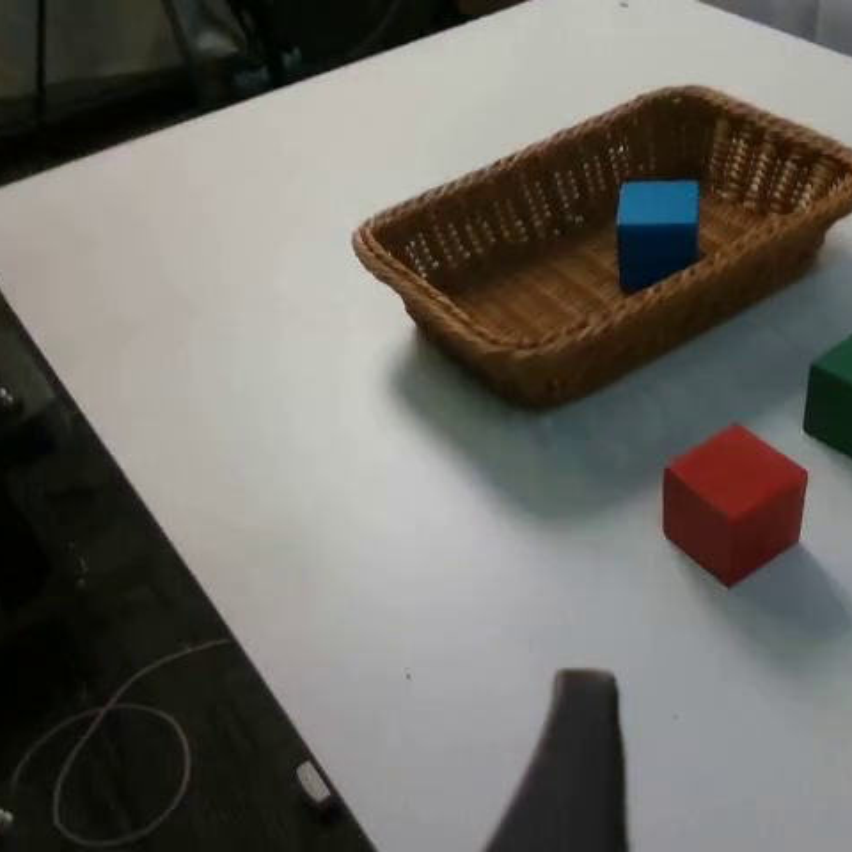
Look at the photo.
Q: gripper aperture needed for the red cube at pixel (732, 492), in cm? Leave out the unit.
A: 7.1
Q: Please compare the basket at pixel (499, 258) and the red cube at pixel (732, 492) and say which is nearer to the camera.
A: red cube
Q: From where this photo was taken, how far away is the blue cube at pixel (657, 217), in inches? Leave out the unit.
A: 26.4
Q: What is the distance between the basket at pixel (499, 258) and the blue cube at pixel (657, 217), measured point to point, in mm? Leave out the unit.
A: 126
